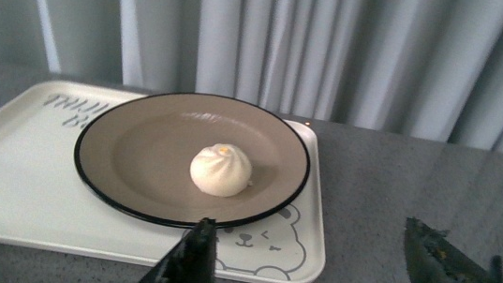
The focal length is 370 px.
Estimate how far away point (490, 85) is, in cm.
55.7
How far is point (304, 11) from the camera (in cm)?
48.9
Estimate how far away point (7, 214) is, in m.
0.332
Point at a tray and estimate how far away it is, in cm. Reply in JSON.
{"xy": [32, 201], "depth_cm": 35.1}
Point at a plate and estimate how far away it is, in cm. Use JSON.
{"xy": [136, 150], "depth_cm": 40.7}
